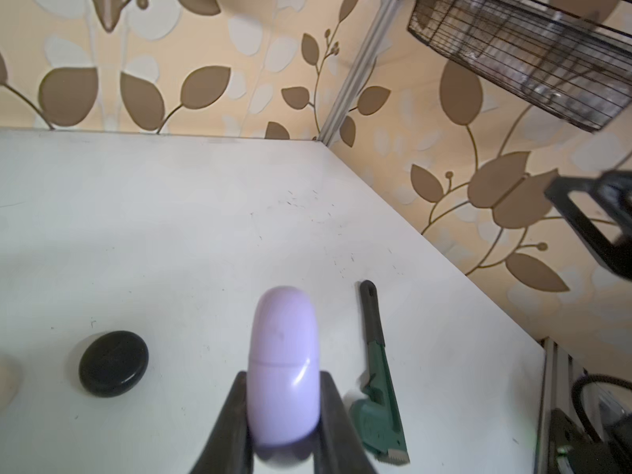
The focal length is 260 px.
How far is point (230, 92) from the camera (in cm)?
56.1
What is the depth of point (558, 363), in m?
0.511
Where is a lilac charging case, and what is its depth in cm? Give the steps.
Position in the image: (283, 356)
Endpoints: (248, 366), (318, 366)
Size in pixels = 318 - 248 = 70 px
Real size ~ 1.9 cm
Distance from the camera = focal length * real size / size in pixels = 260 * 1.9 / 70 = 7.1 cm
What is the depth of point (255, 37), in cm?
51.9
